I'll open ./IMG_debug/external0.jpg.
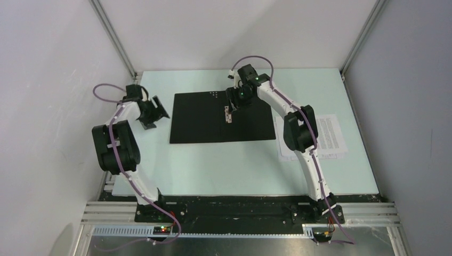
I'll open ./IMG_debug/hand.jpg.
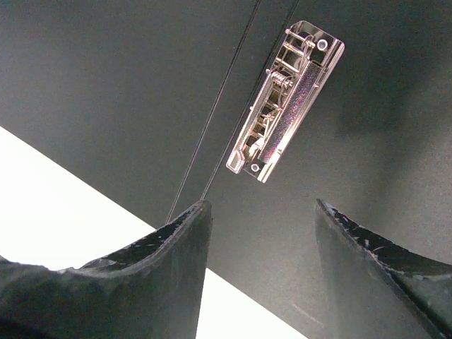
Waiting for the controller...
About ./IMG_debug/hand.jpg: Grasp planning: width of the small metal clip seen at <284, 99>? 3.2 cm.
